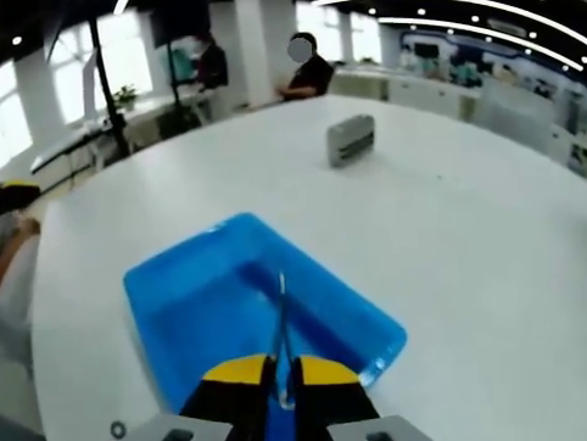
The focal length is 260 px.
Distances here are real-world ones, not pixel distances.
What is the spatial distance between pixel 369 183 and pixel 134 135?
2682 millimetres

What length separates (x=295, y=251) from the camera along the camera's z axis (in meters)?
0.179

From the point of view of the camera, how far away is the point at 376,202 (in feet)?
1.056

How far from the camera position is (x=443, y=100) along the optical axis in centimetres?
186.2

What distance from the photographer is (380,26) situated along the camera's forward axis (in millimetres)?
4532

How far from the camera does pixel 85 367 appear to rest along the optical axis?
14.4 centimetres

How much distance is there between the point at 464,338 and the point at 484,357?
0.026 m

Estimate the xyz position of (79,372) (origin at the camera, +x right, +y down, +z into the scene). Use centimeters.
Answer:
(-18.7, 13.3, 13.8)

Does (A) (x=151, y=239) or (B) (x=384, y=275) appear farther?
(A) (x=151, y=239)

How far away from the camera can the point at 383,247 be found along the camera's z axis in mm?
254

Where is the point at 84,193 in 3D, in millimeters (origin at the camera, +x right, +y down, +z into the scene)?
(-484, -70, 455)

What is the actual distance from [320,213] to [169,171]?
33.4cm

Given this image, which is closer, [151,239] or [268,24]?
[151,239]

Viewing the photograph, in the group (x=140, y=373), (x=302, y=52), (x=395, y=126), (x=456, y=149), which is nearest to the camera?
(x=140, y=373)

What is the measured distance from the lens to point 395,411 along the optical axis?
0.410 feet

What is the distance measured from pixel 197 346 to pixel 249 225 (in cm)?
10.8

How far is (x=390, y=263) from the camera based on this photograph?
0.235 metres

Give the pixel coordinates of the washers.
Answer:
[117, 431]

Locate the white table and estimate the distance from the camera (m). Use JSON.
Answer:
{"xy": [471, 235], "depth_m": 0.257}

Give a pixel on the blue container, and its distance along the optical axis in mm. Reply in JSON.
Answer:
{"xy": [193, 295], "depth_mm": 210}

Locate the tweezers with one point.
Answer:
(281, 313)
